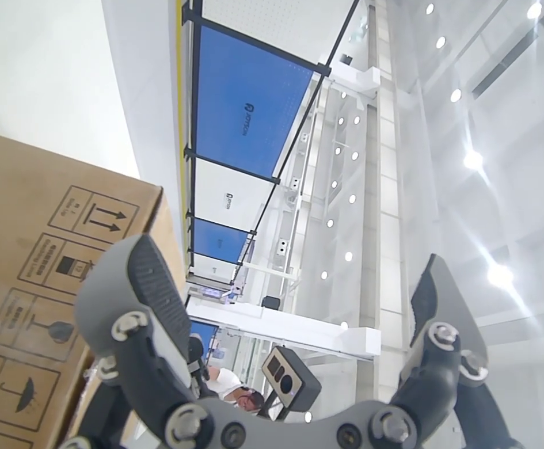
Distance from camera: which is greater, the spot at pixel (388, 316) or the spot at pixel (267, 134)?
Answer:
the spot at pixel (388, 316)
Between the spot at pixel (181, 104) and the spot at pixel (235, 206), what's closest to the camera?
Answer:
the spot at pixel (181, 104)
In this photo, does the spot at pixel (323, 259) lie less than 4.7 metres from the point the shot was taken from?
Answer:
no
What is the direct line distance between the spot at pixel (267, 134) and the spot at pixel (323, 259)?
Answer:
about 4.78 metres
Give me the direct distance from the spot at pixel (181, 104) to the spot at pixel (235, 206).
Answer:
about 1.58 metres
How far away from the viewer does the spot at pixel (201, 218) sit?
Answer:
about 4.18 metres
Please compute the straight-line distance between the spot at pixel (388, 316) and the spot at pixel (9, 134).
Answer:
about 5.40 metres
